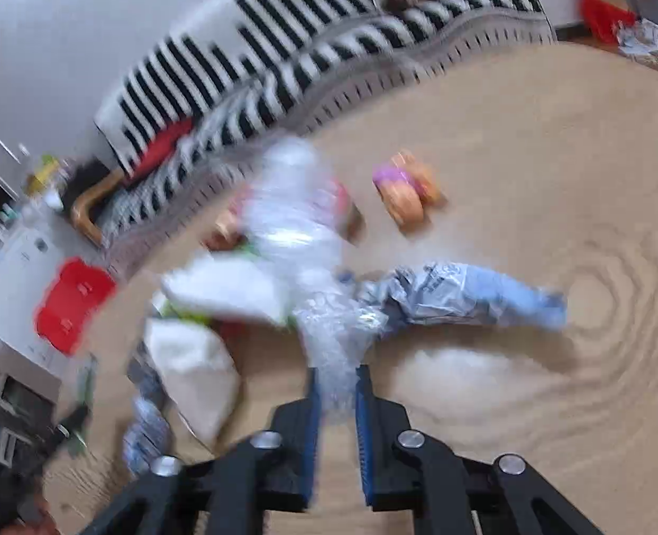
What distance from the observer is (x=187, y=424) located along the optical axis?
0.600ft

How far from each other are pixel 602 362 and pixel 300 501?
0.14 metres

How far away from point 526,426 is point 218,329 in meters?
0.23

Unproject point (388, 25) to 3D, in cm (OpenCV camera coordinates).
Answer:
(14.1, -61.7, 64.3)

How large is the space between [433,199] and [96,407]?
50.7cm

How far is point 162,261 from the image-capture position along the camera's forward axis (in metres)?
0.49

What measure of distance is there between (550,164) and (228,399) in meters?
0.29

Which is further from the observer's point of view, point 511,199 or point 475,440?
point 511,199

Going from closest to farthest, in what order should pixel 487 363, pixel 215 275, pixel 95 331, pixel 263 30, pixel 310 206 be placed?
pixel 487 363
pixel 310 206
pixel 215 275
pixel 95 331
pixel 263 30

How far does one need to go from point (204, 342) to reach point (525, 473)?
199 millimetres

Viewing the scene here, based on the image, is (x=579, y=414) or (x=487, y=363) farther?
(x=487, y=363)

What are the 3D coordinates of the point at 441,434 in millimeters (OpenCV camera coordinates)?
(54, 79, 133)

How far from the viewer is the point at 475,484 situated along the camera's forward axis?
0.195ft

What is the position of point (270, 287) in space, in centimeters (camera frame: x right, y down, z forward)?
(-3.7, 1.2, 20.1)

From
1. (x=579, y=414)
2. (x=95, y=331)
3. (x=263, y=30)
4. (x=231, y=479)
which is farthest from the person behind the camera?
(x=263, y=30)

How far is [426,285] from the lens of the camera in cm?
15.5

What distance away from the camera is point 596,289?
0.420ft

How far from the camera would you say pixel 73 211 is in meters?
0.92

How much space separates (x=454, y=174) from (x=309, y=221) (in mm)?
138

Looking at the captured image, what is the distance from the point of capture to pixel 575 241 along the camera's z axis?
150mm

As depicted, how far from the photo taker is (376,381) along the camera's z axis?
0.561ft

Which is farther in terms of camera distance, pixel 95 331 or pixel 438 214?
pixel 95 331

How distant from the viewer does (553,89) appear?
0.795 feet
